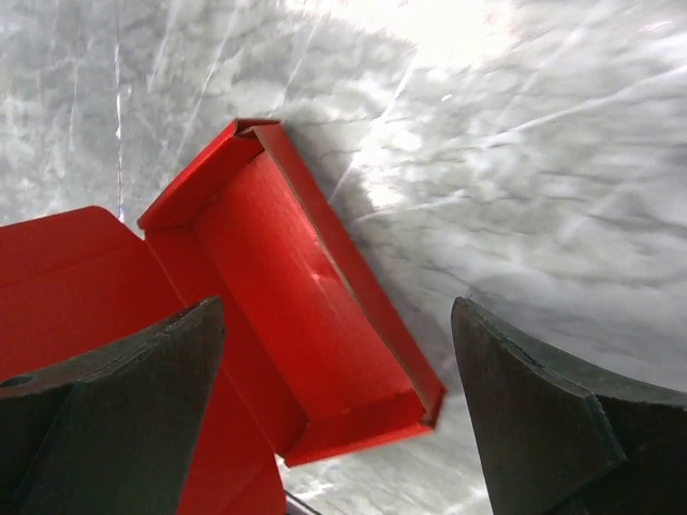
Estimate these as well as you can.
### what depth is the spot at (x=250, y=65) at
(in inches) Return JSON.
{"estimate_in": 6.7}

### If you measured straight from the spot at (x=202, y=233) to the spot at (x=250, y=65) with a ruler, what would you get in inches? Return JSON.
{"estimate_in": 3.2}

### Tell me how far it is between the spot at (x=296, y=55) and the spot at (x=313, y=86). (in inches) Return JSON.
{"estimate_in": 0.5}

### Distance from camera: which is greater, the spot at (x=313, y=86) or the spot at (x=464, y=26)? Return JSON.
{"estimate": "spot at (x=313, y=86)"}

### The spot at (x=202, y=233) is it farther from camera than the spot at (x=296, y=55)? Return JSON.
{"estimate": true}

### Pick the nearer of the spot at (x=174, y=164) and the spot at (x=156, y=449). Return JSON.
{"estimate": "spot at (x=156, y=449)"}

